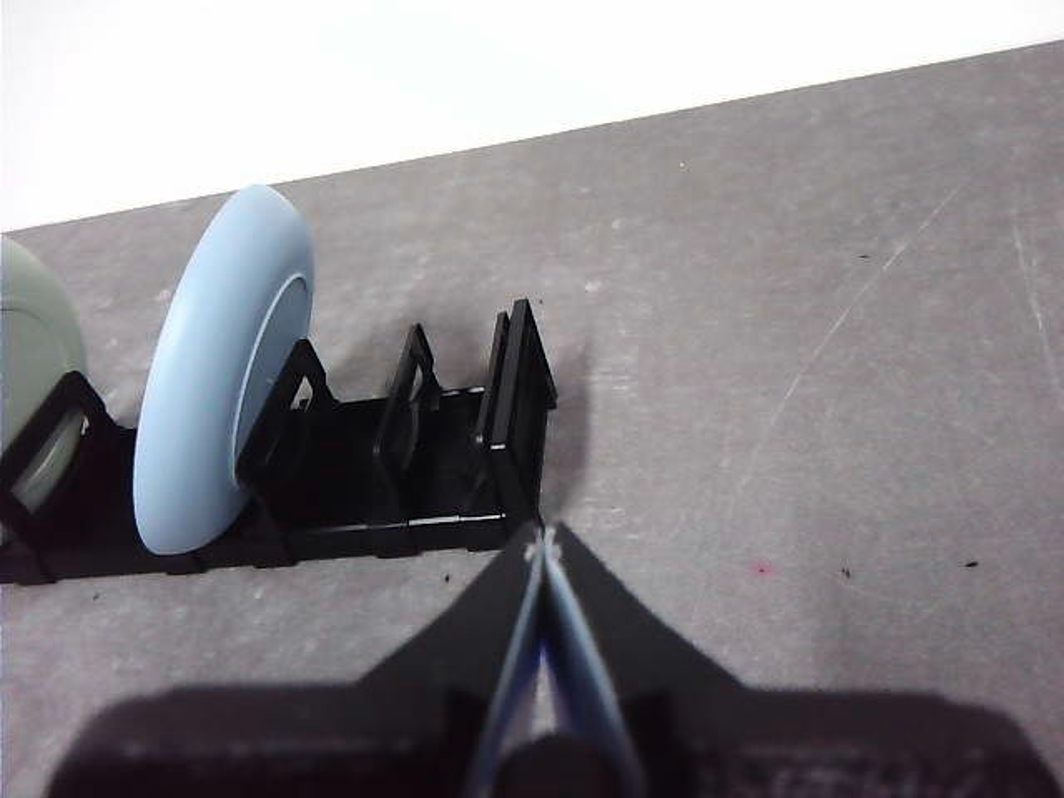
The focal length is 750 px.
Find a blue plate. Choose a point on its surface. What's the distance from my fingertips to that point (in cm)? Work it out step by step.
Where the fingertips would meet: pixel (544, 541), depth ~ 13.4 cm
Blue plate: pixel (221, 388), depth ~ 33.0 cm
Ahead = object depth - fingertip depth = 33.0 - 13.4 = 19.6 cm
Right of the fingertips ~ -14.2 cm
Down from the fingertips ~ -3.0 cm
Distance = sqrt(ahead**2 + right**2 + down**2) = sqrt(19.6**2 + (-14.2)**2 + (-3.0)**2) = 24.4 cm
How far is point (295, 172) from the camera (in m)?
0.83
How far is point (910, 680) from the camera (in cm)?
30.5
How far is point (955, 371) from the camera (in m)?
0.42
